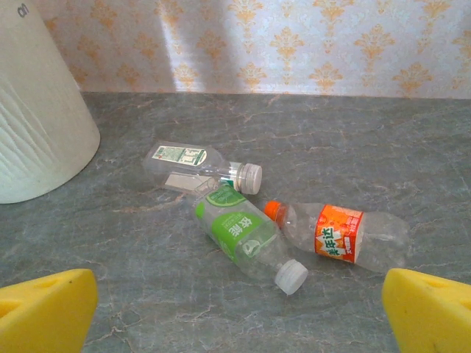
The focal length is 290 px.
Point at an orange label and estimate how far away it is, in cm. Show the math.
Location: (337, 226)
Opposite edges: (332, 256), (342, 208)
Span in pixels = √((342 − 332)² + (256 − 208)²) = 49 px
Actual span ≈ 5.2 cm
Depth = focal length × actual span ÷ span in pixels = 290 × 5.2 ÷ 49 = 30.8 cm
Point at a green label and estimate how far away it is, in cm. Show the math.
Location: (224, 196)
Opposite edges: (212, 204), (236, 192)
Span in pixels = √((236 − 212)² + (204 − 192)²) = 27 px
Actual span ≈ 3.2 cm
Depth = focal length × actual span ÷ span in pixels = 290 × 3.2 ÷ 27 = 34.4 cm
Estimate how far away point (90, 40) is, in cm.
60.2
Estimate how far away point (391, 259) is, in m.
0.286
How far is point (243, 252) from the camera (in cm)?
29.1
